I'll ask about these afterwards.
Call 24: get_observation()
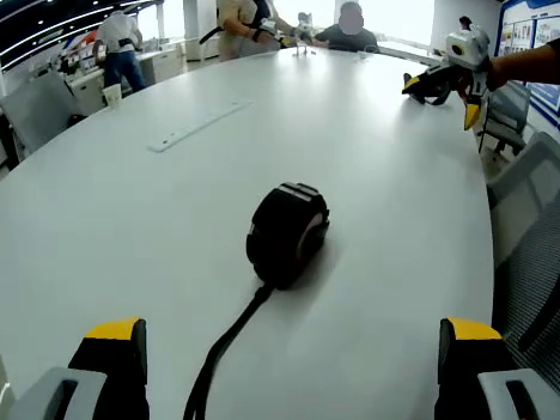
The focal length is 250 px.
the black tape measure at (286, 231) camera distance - 19.6cm
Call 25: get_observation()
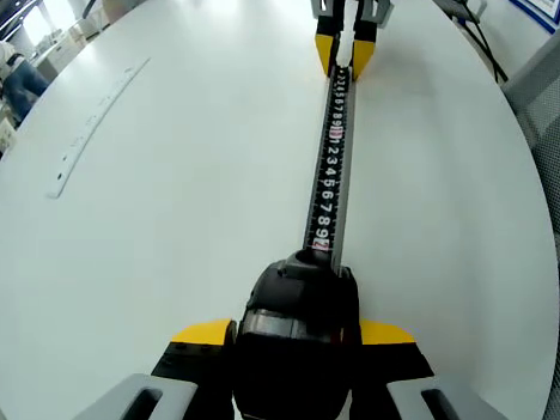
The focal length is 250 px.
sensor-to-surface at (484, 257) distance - 15.1cm
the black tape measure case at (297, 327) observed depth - 7.1cm
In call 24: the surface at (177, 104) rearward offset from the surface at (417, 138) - 19.2cm
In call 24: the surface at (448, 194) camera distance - 34.4cm
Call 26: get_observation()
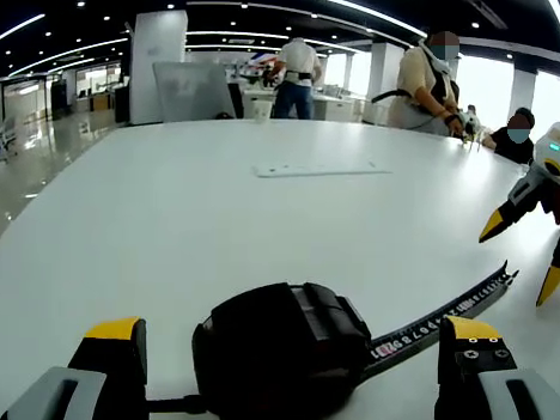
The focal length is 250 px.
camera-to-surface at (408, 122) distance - 140.1cm
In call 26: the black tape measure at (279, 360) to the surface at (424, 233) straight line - 30.7cm
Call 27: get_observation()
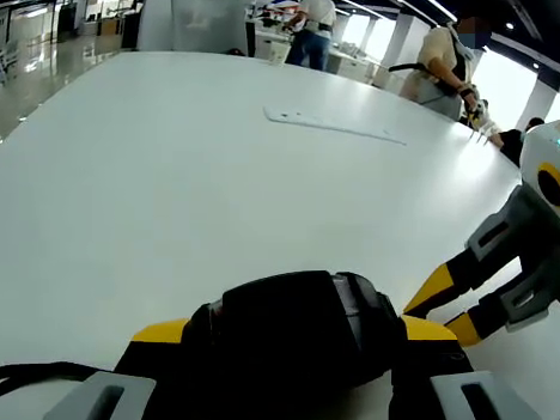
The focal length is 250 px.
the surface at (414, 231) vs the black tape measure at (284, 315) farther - the surface at (414, 231)
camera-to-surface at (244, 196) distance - 24.4cm
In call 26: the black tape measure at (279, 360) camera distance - 8.0cm
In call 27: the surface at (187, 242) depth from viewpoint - 18.9cm
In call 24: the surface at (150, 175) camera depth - 40.4cm
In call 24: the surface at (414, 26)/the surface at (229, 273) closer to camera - the surface at (229, 273)
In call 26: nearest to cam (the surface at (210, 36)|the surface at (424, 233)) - the surface at (424, 233)
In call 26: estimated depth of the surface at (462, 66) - 385.0cm
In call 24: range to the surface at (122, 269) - 26.1cm
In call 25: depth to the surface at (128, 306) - 17.8cm
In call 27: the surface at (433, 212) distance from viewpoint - 30.9cm
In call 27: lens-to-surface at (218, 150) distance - 29.5cm
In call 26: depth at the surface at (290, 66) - 252.6cm
